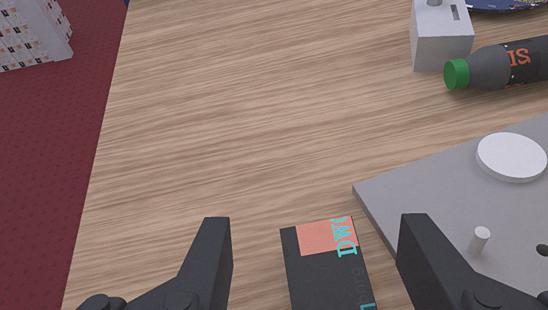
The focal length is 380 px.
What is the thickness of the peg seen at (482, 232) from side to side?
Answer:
0.4 in.
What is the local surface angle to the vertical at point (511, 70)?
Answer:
24 degrees.
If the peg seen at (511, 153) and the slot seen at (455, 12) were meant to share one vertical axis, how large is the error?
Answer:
7.6 in.
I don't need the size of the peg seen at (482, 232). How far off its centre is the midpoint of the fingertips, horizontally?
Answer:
5.4 in.
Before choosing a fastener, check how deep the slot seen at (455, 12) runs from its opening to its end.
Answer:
0.3 in.
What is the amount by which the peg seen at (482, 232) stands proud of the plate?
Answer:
1.0 in.
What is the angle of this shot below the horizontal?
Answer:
47 degrees.
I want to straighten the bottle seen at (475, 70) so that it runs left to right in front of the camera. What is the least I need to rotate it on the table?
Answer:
6 degrees.
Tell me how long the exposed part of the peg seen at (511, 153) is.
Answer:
0.3 in.
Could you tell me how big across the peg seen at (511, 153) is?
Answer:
2.0 in.
